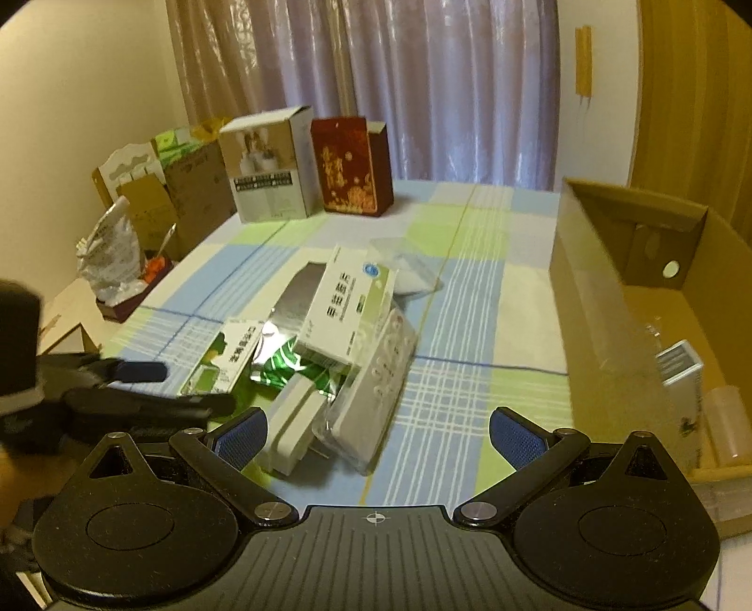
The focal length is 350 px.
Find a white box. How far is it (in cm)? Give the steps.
Location: (351, 304)
Edges: (314, 296), (382, 325)
Span in pixels = √((382 - 314)² + (325 - 296)²) = 74 px
True span ≈ 6.6 cm
Depth = focal length · true span / span in pixels = 350 · 6.6 / 74 = 31.2 cm
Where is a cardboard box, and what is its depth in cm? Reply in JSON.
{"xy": [267, 149], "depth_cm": 49.5}
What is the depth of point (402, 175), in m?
1.465
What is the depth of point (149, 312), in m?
0.433
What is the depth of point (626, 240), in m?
0.331
